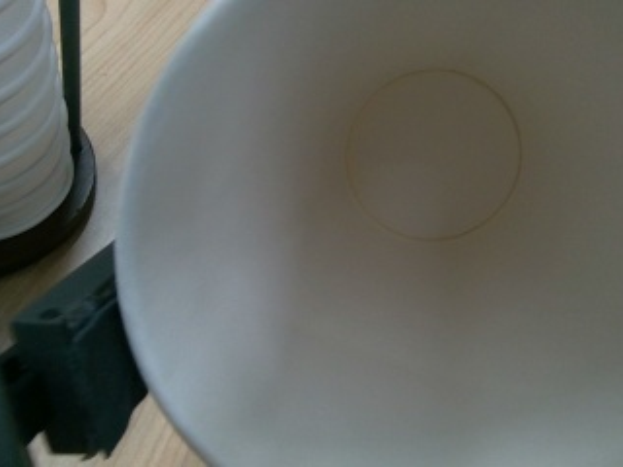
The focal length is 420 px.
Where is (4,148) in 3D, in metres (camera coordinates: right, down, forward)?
(-0.102, -0.028, 0.147)

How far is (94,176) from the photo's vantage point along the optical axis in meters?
0.210

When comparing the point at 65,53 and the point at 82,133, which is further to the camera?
the point at 82,133

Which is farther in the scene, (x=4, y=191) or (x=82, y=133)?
(x=82, y=133)

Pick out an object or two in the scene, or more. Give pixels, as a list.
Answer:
- cup (431, 242)

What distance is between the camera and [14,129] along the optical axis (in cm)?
14.4

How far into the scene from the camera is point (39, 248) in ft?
0.608

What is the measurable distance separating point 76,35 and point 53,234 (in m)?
0.082

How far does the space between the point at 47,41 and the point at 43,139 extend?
3.5cm

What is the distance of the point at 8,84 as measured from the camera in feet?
0.434

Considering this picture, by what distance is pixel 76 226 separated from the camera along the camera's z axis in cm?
19.9

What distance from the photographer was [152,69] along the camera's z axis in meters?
0.267

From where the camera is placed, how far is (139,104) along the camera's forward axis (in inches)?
9.85

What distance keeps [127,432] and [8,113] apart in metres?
0.123

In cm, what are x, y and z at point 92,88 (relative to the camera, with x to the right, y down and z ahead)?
(-12.3, -8.2, 24.5)

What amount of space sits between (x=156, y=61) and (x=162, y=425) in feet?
0.700

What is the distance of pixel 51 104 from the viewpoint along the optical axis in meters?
0.160
